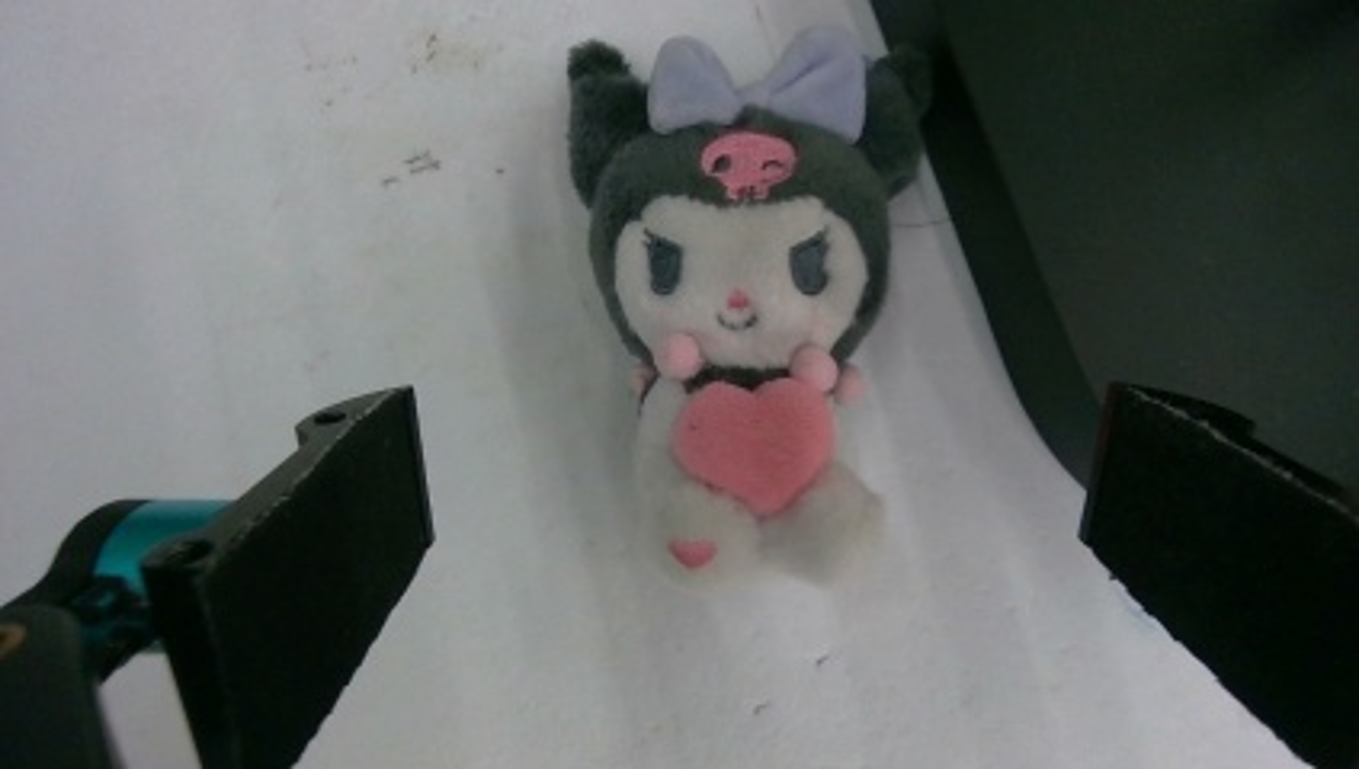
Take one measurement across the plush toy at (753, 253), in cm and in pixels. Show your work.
True span ≈ 9.6 cm
Edge pixels: (748, 86), (764, 560)
Apparent span = √((764 - 748)² + (560 - 86)²) = 474 px
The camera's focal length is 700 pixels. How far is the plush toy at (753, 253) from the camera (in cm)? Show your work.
Distance = focal length × true span / apparent span = 700 × 9.6 / 474 = 14.2 cm
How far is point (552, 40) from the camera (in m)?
0.189
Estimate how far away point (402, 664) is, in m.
0.171
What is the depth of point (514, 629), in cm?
17.3
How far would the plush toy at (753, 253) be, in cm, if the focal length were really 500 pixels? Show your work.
Distance = focal length × true span / apparent span = 500 × 9.6 / 474 = 10.1 cm
